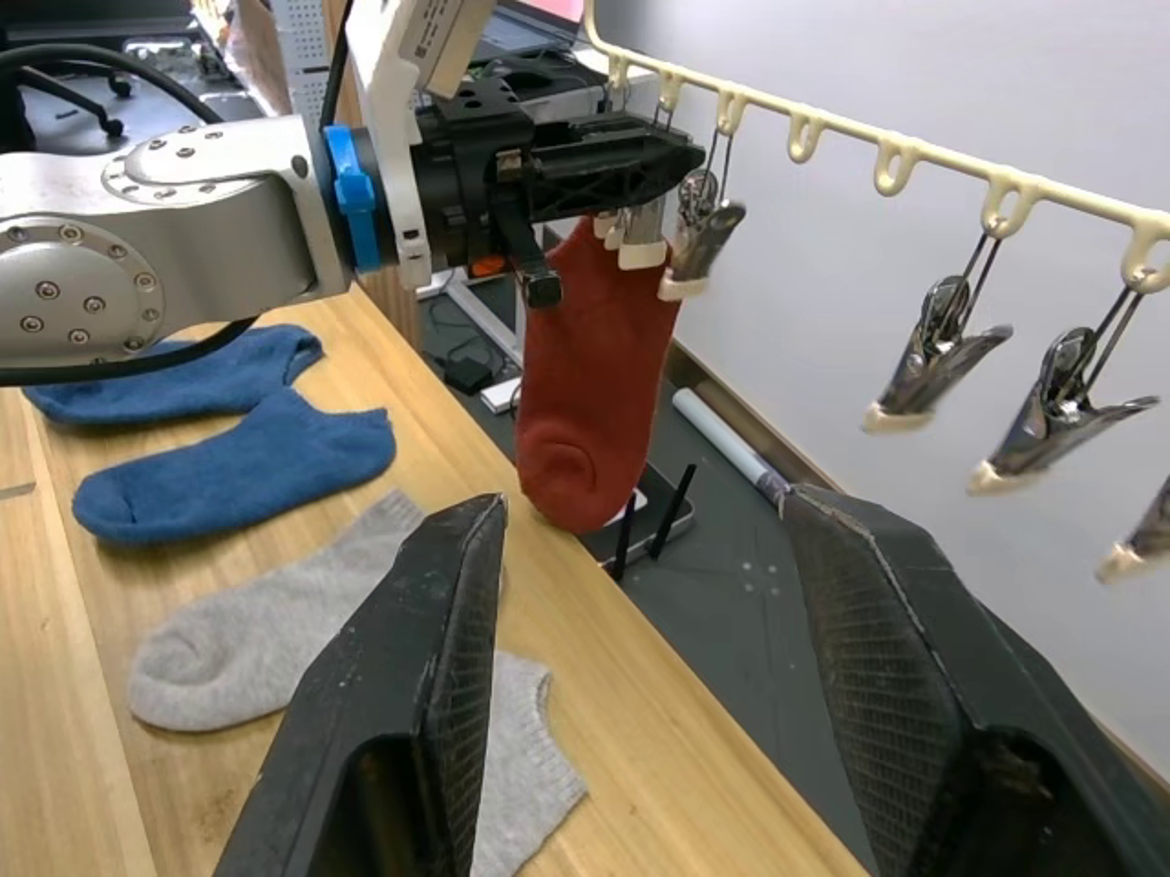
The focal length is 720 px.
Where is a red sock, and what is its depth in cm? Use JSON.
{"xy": [604, 329], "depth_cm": 37.3}
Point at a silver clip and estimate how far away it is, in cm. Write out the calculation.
Location: (940, 357)
Endpoints: (918, 321), (969, 371)
Size in the image = √((969 − 918)² + (371 − 321)²) = 71 px
Real size ≈ 2.7 cm
Distance = focal length × real size ÷ size in the image = 720 × 2.7 ÷ 71 = 27.4 cm
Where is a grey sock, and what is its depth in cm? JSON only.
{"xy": [229, 658], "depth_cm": 34.4}
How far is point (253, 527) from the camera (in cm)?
41.2
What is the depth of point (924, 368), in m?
0.262
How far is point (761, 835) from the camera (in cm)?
30.6
